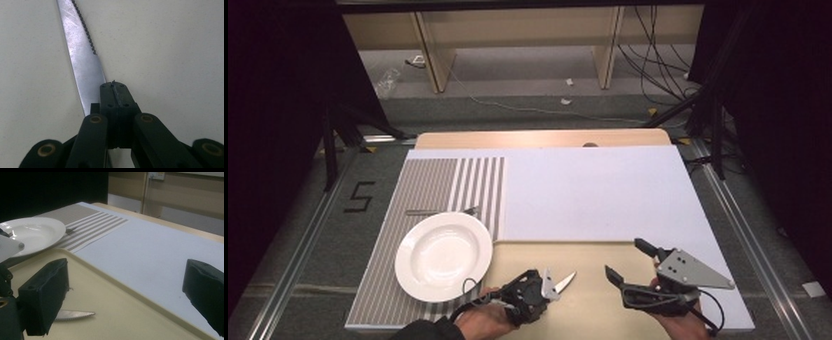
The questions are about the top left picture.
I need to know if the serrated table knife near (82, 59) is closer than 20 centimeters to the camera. Yep
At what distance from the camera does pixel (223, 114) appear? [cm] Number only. 11.8
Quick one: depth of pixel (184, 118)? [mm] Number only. 117
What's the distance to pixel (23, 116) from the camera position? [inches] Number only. 4.3
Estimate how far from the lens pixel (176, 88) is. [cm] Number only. 11.9
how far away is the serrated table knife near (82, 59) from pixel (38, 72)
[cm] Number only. 3.9
